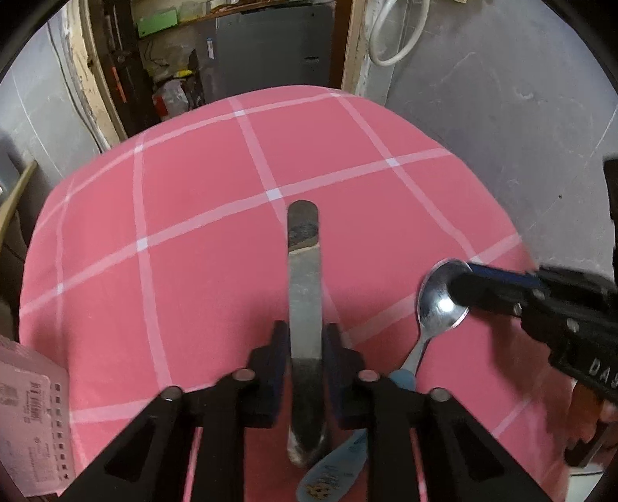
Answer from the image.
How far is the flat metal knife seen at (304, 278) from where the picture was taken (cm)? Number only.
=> 13.6
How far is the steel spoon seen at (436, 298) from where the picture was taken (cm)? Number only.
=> 11.9
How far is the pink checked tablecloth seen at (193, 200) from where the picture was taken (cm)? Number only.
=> 16.0
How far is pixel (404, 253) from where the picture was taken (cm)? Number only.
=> 14.5
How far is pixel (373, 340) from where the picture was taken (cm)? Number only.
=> 12.1
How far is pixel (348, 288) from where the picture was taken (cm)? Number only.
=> 13.8
